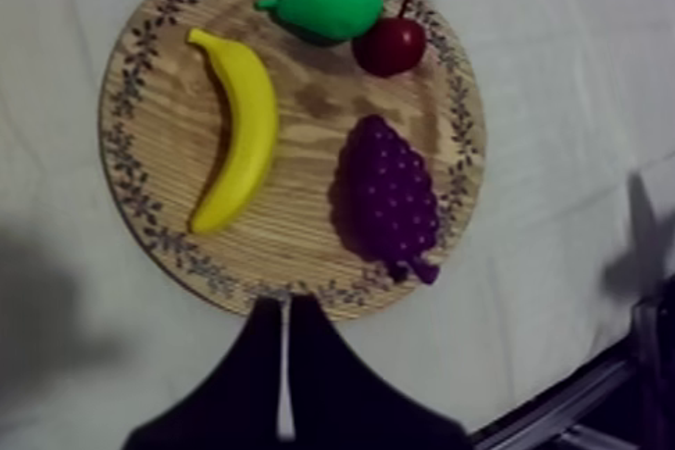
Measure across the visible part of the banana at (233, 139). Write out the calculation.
Actual size ≈ 13.4 cm
Edges: (232, 40), (235, 216)
Size in the image = √((235 − 232)² + (216 − 40)²) = 176 px
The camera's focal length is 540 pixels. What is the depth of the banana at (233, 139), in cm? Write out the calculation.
Distance = focal length × actual size ÷ size in the image = 540 × 13.4 ÷ 176 = 41.1 cm
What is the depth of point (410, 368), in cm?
43.6
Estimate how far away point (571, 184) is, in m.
0.49
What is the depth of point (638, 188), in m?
0.52
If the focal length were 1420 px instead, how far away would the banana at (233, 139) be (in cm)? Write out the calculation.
Distance = focal length × actual size ÷ size in the image = 1420 × 13.4 ÷ 176 = 108.1 cm
